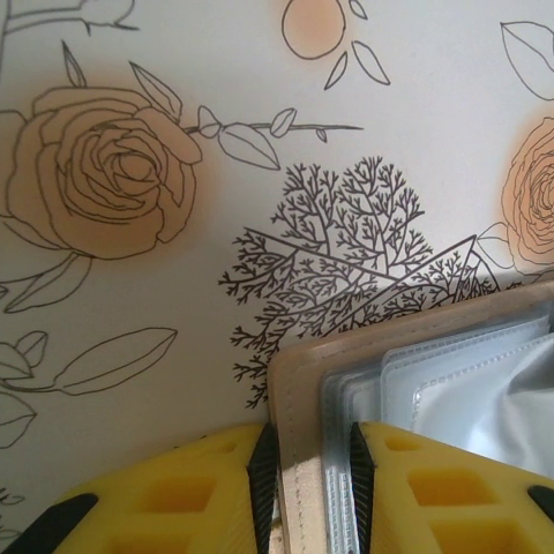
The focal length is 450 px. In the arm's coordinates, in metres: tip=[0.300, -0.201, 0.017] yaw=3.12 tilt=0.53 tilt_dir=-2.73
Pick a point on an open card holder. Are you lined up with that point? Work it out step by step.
Open card holder: pixel (290, 416)
Spot straight below the gripper: (311, 442)
Error right in the picture ≈ -0.005 m
Error up in the picture ≈ 0.007 m
Picture right, in the arm's axes = (cos(yaw), sin(yaw)) = (cos(3.12), sin(3.12)) = (-1.000, 0.022)
Picture up, in the arm's axes = (-sin(yaw), cos(yaw)) = (-0.022, -1.000)
Move = error right × picture right + error up × picture up = -0.005 × (-1.000, 0.022) + 0.007 × (-0.022, -1.000) = (0.005, -0.007) m
Target = tip + move = (0.300, -0.201) + (0.005, -0.007) = (0.305, -0.208) m
Length of the move = √(0.005² + (-0.007)²) = 0.009 m
Lined up (within 0.02 m)? 0.009 < 0.02, so yes
